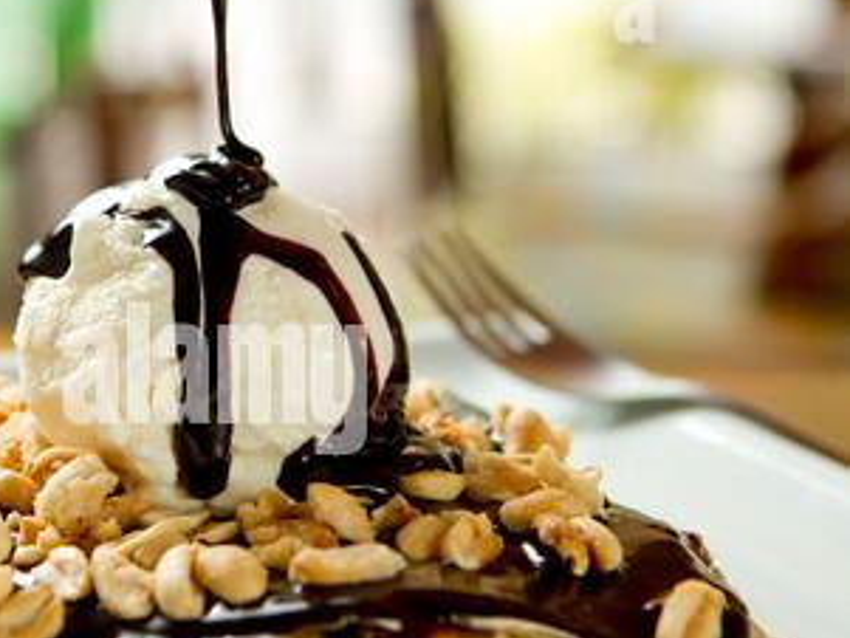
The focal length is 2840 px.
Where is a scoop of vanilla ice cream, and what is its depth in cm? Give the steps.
Location: (136, 354)
Edges: (18, 340), (393, 340)
Size in pixels = 393 - 18 = 375 px
Real size ≈ 5.8 cm
Distance = focal length × real size / size in pixels = 2840 × 5.8 / 375 = 43.9 cm
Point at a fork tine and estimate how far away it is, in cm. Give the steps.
Location: (456, 303)
Edges: (419, 241), (498, 359)
Size in pixels = √((498 - 419)² + (359 - 241)²) = 142 px
Real size ≈ 3.0 cm
Distance = focal length × real size / size in pixels = 2840 × 3.0 / 142 = 60.0 cm
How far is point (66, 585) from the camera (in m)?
0.403
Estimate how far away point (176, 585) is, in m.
0.396
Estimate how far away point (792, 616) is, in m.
0.444
